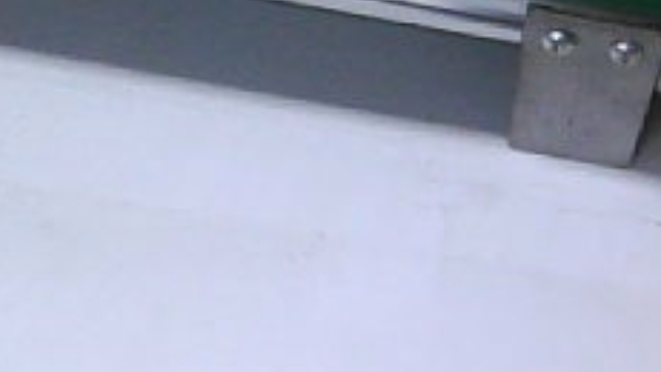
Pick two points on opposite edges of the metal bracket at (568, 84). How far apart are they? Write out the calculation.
True span ≈ 3.3 cm
Opposite edges: (518, 76), (651, 98)
Span in pixels = √((651 - 518)² + (98 - 76)²) = 135 px
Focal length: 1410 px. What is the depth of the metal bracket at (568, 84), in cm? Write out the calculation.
Depth = focal length × true span / span in pixels = 1410 × 3.3 / 135 = 34.5 cm
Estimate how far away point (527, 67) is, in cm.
33.8
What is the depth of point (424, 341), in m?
0.356
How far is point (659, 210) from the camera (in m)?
0.374
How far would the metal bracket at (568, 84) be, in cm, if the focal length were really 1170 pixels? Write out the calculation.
Depth = focal length × true span / span in pixels = 1170 × 3.3 / 135 = 28.6 cm
